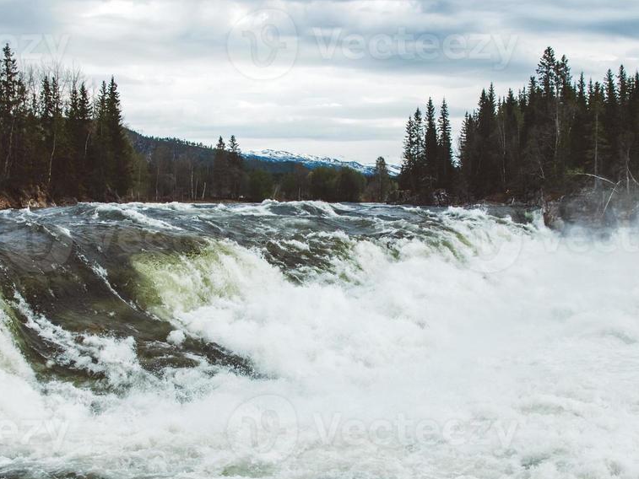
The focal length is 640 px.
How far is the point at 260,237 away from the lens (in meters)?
18.7

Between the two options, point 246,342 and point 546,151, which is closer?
point 246,342

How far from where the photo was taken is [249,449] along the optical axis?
757cm

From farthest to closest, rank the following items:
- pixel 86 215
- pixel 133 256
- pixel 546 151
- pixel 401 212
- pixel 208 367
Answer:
pixel 546 151 > pixel 401 212 > pixel 86 215 > pixel 133 256 > pixel 208 367

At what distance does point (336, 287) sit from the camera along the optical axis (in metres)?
15.8

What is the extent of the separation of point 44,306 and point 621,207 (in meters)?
51.7

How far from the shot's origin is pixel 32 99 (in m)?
69.8

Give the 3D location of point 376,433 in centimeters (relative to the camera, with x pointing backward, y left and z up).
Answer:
(-811, -73, -252)

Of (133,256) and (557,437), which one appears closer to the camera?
(557,437)

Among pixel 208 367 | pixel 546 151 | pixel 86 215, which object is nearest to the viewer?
pixel 208 367

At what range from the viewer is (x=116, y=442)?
25.3 feet

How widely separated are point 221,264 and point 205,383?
4899 millimetres

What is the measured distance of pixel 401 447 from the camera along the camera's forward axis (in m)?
7.63

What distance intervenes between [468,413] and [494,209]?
39.9 metres

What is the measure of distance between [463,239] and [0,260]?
16.8 metres

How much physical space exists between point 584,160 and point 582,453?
206ft

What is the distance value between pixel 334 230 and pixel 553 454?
15.3m

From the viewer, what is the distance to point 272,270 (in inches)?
609

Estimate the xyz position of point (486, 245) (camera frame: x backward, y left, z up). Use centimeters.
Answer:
(-2529, -665, -29)

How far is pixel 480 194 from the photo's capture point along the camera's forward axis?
75416mm

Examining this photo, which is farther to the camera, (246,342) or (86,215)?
(86,215)

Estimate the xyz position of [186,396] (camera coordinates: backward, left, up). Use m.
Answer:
(-9.52, 2.01, -2.39)

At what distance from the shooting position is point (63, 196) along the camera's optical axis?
182ft
